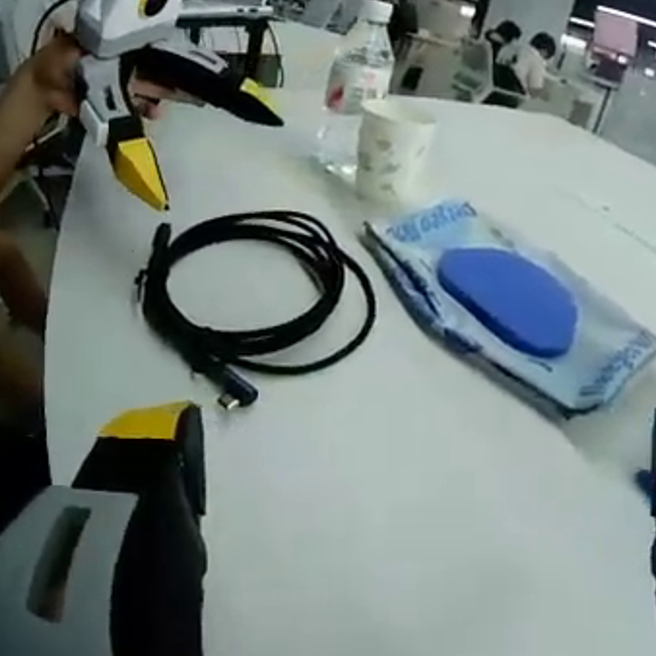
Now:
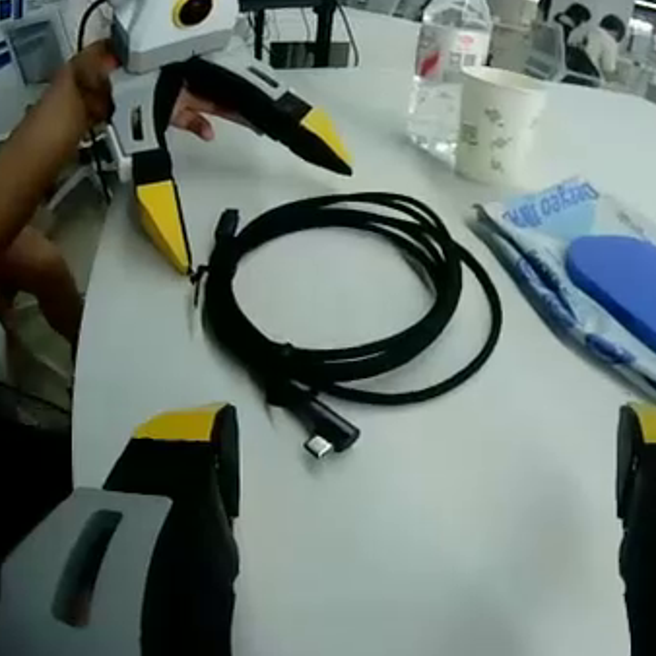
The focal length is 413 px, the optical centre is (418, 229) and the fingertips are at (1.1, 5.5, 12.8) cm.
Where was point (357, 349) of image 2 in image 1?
[260, 331]
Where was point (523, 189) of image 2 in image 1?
[410, 208]
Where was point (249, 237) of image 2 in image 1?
[178, 248]
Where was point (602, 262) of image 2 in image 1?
[468, 271]
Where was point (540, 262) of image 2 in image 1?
[412, 270]
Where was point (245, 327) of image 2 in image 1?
[176, 316]
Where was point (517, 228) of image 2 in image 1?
[397, 241]
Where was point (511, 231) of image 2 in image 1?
[391, 244]
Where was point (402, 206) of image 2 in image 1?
[300, 223]
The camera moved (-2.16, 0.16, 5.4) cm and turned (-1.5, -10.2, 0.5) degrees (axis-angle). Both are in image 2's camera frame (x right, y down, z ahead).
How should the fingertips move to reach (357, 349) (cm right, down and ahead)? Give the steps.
Same point in image 1: (260, 331)
Lens distortion: too large to triangulate
Depth: about 14.5 cm
Right of the camera: about -2.2 cm
Down from the camera: about 4.4 cm
Offset = (right, down, depth) - fingertips = (-2.2, 4.4, 14.5) - (1.1, 5.5, 12.8) = (-3.3, -1.1, 1.7) cm
Would the fingertips close on that exact spot? no
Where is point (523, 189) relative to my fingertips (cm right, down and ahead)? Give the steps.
Same point in image 1: (410, 208)
Lens distortion: small
Corrected for the turn = (410, 208) rotated by (1.5, 10.2, -0.5) degrees = (484, 197)
Parallax in x = 484 - 523 = -39 px
Pixels from centre = 484 - 418 = 66 px
Depth = (focal length * move right - pixels from centre * move ahead) / parallax = (413 * (-2.16) - 66 * 5.4) / (-39) = (-892.08 - 356.4) / (-39) = -1248.48 / (-39) = 32.0 cm
Right of the camera: about 8.3 cm
Down from the camera: about -3.2 cm
Offset = (right, down, depth) - fingertips = (8.3, -3.2, 32.0) - (1.1, 5.5, 12.8) = (7.2, -8.7, 19.2) cm
Would the fingertips close on that exact spot? no
